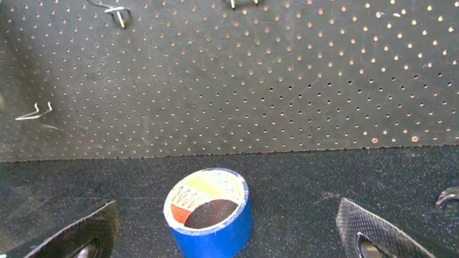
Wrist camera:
sideways offset the blue tape roll vs gripper
Measure in cm. 1.1 left
i need the depth for the pegboard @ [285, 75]
Measure in cm. Leave out the unit. 31.4
left/right distance from the fingertips to the pegboard
Measure in cm. 7.2 right
Tell me whether the jaws would still fall short of the blue tape roll once pushed 5 centimetres along their axis. yep
